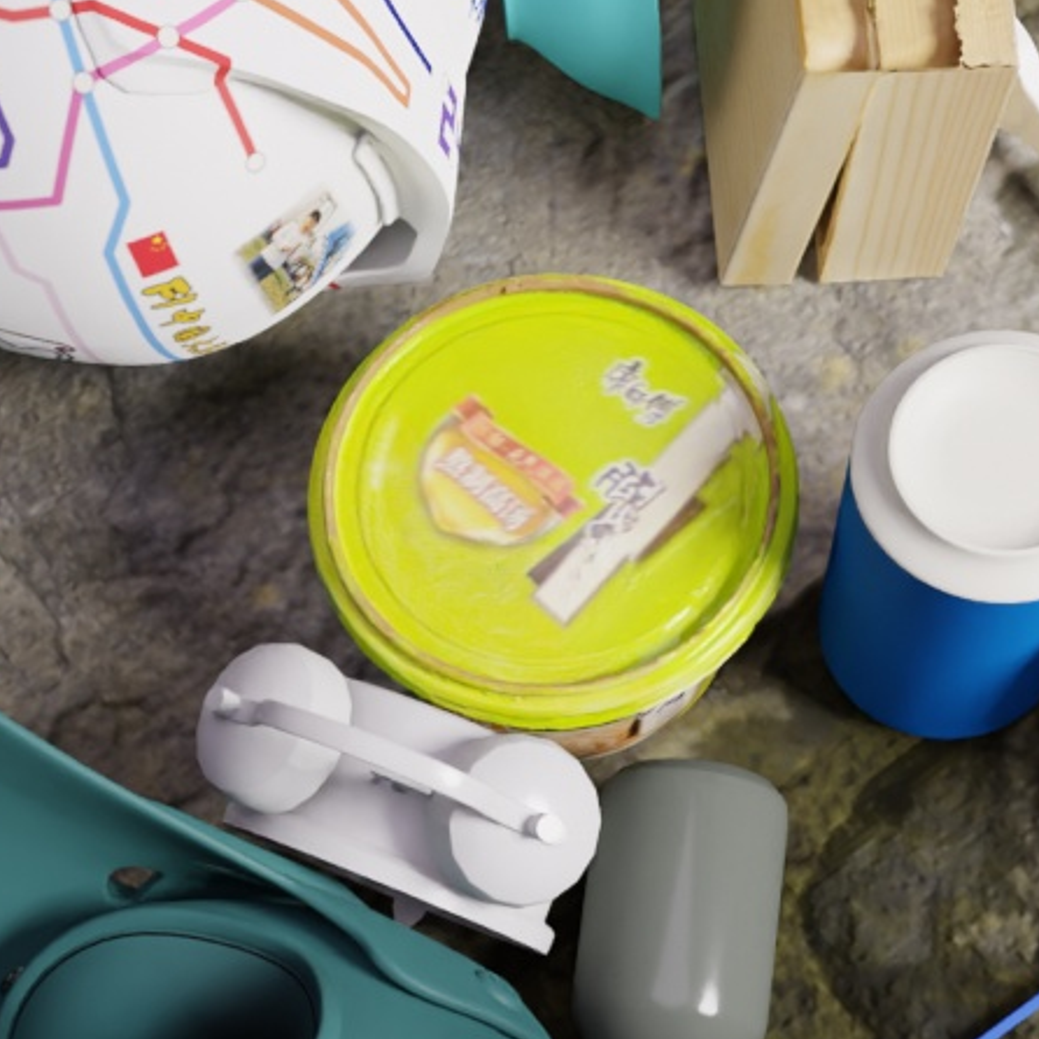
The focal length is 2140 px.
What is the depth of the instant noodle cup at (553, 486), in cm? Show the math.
Edges: (307, 514), (798, 514)
True span ≈ 15.4 cm
Apparent span = 798 - 307 = 491 px
Depth = focal length · true span / apparent span = 2140 · 15.4 / 491 = 67.1 cm
